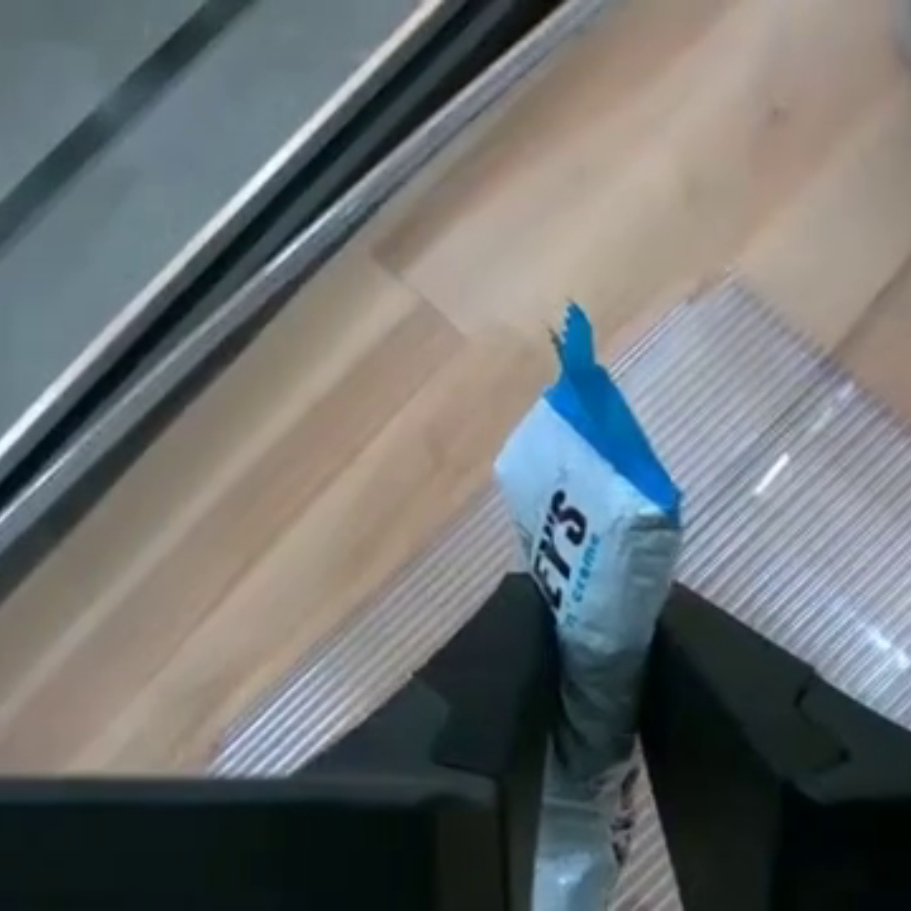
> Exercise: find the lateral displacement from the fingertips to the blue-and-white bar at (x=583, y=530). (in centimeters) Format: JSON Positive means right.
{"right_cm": -0.3}
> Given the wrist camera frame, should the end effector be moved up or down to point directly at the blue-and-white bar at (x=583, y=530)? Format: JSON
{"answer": "up"}
